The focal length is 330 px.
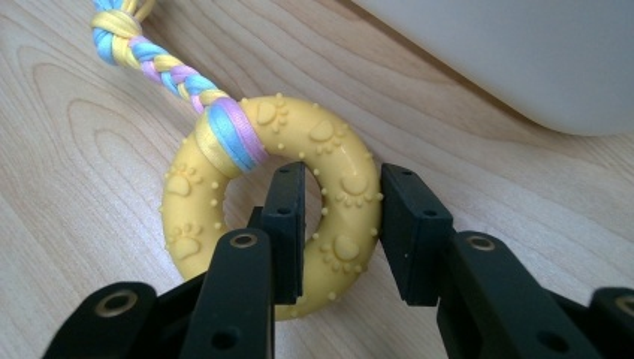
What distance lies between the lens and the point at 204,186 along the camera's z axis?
0.09 meters

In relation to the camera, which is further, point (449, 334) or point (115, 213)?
point (115, 213)

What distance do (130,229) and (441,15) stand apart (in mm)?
141

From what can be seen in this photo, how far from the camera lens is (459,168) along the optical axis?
12.9cm

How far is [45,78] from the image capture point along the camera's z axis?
5.97 inches

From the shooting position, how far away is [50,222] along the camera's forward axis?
133mm

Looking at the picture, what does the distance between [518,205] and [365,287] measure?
6.6cm

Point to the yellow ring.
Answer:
(314, 195)

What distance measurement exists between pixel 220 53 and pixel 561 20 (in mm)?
128

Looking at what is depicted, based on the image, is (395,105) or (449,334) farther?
(395,105)

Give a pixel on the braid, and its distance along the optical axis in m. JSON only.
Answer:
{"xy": [168, 63], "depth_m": 0.108}

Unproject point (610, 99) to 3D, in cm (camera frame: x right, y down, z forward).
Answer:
(8.5, -2.3, 9.4)

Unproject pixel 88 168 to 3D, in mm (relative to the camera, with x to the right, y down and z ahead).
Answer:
(-97, -5, 138)

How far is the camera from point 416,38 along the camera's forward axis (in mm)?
128

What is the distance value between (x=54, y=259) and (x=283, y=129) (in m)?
0.11

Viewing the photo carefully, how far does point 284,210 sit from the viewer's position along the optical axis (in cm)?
7.6

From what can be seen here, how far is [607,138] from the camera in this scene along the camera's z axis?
12.8 centimetres

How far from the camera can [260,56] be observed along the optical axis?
0.487ft
